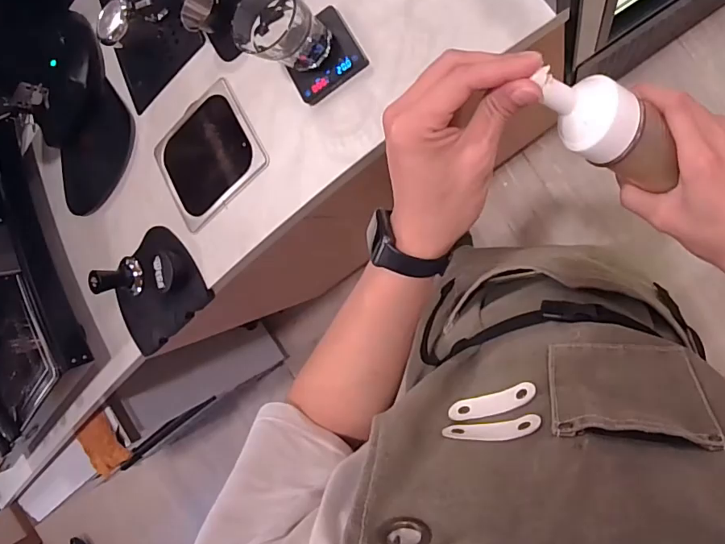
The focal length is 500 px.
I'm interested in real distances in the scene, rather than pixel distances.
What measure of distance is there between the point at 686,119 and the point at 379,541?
0.310 meters

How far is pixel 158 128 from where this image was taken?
71.6cm

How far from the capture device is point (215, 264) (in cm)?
69.6

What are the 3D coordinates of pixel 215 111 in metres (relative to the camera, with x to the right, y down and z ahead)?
(-0.219, -0.221, 0.667)

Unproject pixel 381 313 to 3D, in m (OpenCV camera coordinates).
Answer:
(0.013, 0.030, 0.359)

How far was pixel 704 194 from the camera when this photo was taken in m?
0.265

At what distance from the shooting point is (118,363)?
2.669ft

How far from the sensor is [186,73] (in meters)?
0.684

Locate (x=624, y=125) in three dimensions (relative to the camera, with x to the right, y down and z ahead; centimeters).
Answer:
(15.9, -9.0, 26.5)

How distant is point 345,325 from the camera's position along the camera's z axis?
14.78 inches

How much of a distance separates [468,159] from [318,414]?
236mm

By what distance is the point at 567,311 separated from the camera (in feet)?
1.322

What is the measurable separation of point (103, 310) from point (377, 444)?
695mm

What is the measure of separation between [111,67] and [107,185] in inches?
8.08

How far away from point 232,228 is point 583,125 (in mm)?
513

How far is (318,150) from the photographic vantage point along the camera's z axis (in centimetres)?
61.3

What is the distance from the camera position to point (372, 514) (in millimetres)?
231

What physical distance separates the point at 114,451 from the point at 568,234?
1.360 meters
